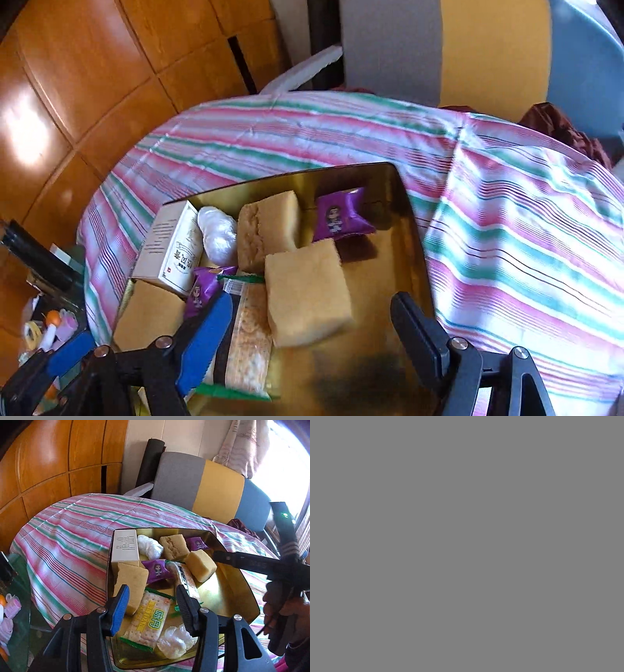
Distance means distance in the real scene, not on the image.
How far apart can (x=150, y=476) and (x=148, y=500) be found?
638 mm

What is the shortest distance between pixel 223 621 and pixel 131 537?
0.229 metres

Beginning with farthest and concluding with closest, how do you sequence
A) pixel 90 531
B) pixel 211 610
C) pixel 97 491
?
1. pixel 97 491
2. pixel 90 531
3. pixel 211 610

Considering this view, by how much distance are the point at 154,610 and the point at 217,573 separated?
0.655ft

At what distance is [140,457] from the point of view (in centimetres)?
100.0

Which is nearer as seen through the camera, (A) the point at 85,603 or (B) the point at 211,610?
(A) the point at 85,603

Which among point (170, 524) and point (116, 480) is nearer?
point (170, 524)

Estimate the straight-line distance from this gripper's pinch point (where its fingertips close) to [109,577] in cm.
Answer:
8.9

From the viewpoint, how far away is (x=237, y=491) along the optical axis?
70.7 cm

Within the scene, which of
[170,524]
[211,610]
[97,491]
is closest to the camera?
[211,610]

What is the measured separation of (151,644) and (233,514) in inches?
42.84

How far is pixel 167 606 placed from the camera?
189 mm

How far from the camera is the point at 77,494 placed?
72.3 centimetres

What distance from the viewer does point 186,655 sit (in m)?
0.142

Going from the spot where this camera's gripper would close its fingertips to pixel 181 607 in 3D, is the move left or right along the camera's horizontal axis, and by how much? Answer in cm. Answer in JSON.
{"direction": "right", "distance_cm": 2.5}

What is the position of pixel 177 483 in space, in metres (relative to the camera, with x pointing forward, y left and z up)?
(0.856, -0.210, 0.599)

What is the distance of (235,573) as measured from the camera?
9.28 inches

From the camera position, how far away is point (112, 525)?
0.371 meters

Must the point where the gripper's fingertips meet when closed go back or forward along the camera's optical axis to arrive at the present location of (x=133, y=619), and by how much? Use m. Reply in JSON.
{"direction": "forward", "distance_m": 0.036}

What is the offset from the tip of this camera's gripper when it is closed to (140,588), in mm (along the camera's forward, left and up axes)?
(50, 19, -16)

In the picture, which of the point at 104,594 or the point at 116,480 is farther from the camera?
the point at 116,480

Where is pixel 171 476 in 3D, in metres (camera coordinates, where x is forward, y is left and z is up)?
(0.839, -0.162, 0.665)

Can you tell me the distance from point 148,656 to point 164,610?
0.281 ft

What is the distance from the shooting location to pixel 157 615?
0.173 metres

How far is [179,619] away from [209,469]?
106.3cm

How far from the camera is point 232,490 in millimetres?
718

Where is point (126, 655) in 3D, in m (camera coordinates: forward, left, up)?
(0.137, 0.042, -0.160)
